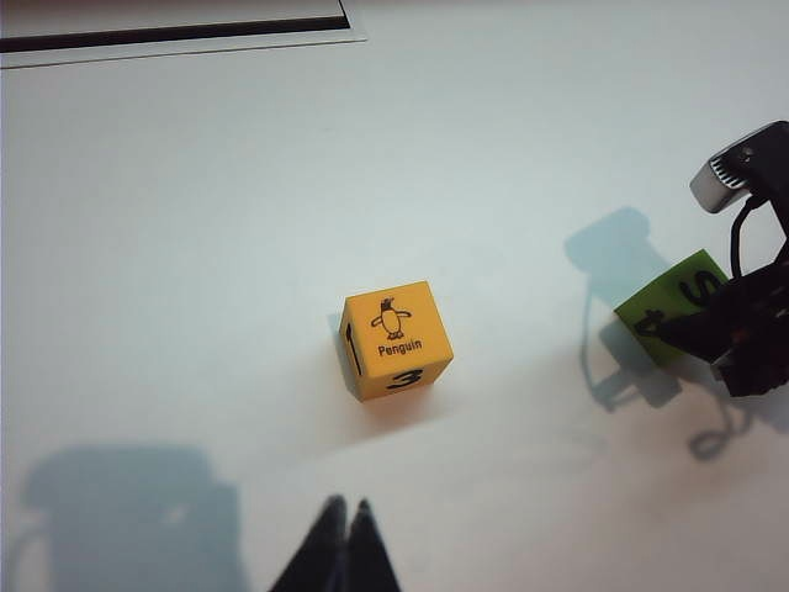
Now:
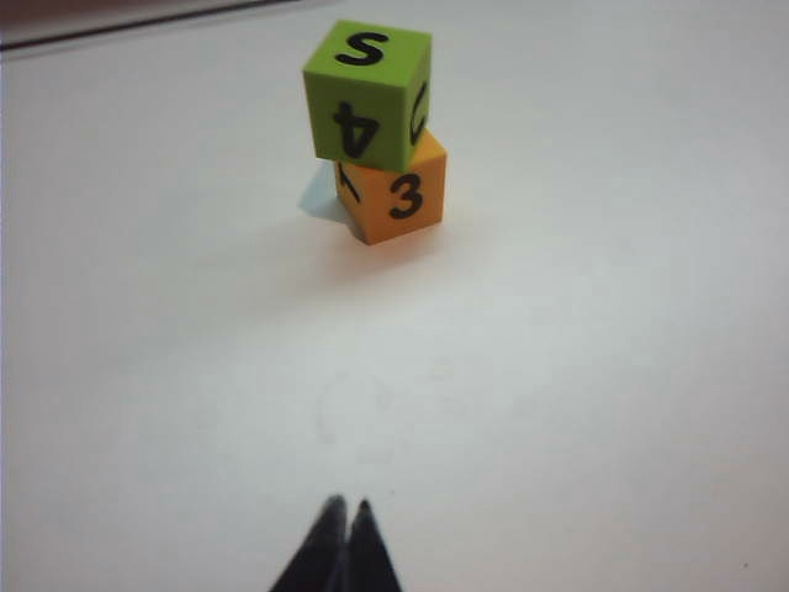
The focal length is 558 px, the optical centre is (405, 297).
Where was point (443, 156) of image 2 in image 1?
[449, 358]
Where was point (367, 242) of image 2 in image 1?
[361, 399]
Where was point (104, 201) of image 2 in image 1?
[95, 309]
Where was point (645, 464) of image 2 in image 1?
out of view
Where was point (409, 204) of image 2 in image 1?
[407, 381]
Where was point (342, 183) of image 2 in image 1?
[345, 339]
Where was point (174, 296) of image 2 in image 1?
[170, 448]
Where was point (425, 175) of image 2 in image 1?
[428, 369]
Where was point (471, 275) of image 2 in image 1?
[451, 451]
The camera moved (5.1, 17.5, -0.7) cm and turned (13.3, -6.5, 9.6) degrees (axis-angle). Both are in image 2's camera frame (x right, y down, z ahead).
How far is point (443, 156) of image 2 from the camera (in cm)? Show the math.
Match in image 1: (449, 358)
Lens distortion: small
Corrected for the turn = (449, 358) rotated by (-13.3, 6.5, -9.6) degrees = (539, 482)
Parallax in y = 482 - 156 = 326 px
Pixels from centre = 482 - 297 = 185 px
Depth = (focal length · move down - pixels from centre · move ahead) / parallax = (558 · 17.5 - 185 · (-0.7)) / 326 = (9765 - (-129.5)) / 326 = 9894.5 / 326 = 30.4 cm
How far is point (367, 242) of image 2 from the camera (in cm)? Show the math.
Match in image 1: (361, 399)
Lens distortion: small
Corrected for the turn = (361, 399) rotated by (-13.3, 6.5, -9.6) degrees = (454, 542)
Parallax in y = 542 - 242 = 300 px
Pixels from centre = 542 - 297 = 245 px
Depth = (focal length · move down - pixels from centre · move ahead) / parallax = (558 · 17.5 - 245 · (-0.7)) / 300 = (9765 - (-171.5)) / 300 = 9936.5 / 300 = 33.1 cm
